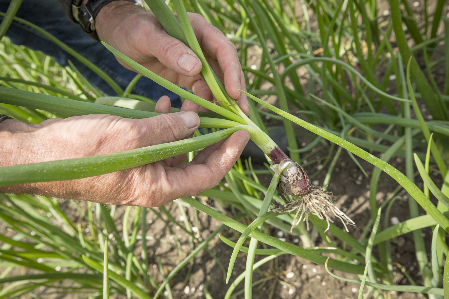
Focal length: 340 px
the watch buckle actual length	24 mm
the watch buckle depth from viewpoint	277 mm
